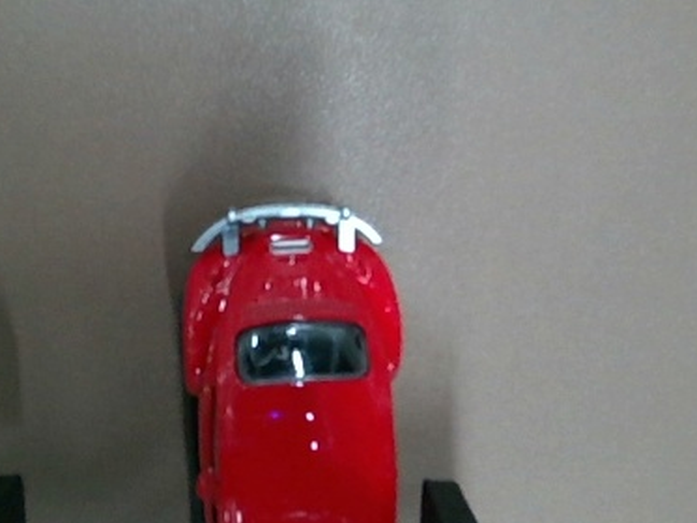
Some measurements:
The horizontal offset in the image from the tool tip to the toy at [292, 320] is 13 mm right.
In this camera frame, the fingers aim at the toy at [292, 320] once they move up.
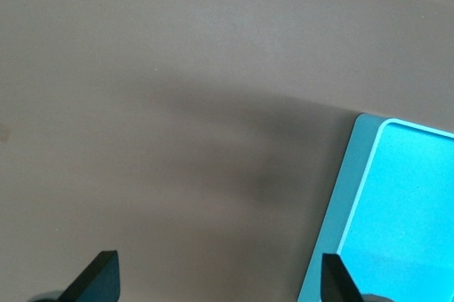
The horizontal offset in the image from the tool tip to the blue box at [426, 219] is 262 mm right.
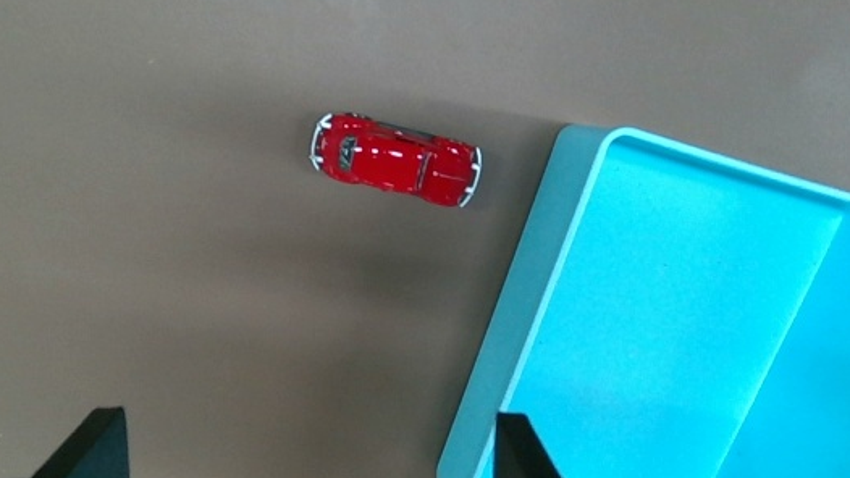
The horizontal offset in the image from the tool tip to the blue box at [679, 339] is 256 mm right.
